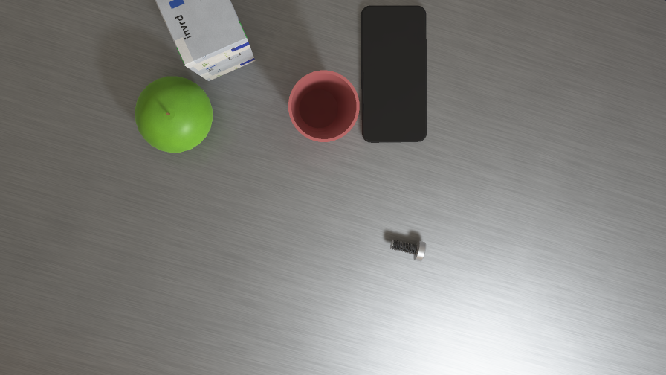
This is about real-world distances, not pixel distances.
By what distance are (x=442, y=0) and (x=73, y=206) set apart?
1.559 feet

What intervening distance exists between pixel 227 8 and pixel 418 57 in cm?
28.8

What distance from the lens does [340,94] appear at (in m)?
0.804

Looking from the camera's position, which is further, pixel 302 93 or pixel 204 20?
pixel 302 93

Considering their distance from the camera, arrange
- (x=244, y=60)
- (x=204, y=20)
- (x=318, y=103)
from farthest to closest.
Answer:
(x=318, y=103) → (x=244, y=60) → (x=204, y=20)

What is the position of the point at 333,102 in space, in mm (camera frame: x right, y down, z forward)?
(0, -96, 842)

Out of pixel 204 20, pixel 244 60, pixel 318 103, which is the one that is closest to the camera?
pixel 204 20

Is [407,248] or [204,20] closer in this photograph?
[204,20]

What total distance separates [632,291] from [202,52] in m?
0.588

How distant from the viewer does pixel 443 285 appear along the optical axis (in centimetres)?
87.3

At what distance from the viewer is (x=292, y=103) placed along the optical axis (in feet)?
2.457

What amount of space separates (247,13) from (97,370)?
44.0cm

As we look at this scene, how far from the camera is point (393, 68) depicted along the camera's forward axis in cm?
84.0

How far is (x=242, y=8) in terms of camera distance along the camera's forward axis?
0.831 metres

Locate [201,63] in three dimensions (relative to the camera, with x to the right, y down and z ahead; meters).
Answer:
(-0.116, -0.108, 0.654)

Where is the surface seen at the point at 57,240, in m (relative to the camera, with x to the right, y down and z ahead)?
(-0.309, 0.060, 0.836)

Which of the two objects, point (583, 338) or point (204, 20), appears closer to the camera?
point (204, 20)

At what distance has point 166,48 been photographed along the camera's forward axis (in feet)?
2.717

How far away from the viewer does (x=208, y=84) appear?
0.835 meters

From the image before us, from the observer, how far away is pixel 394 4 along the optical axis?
2.763 feet

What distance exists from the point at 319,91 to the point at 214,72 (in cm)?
12.9

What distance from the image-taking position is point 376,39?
836mm

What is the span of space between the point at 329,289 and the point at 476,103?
0.894 feet
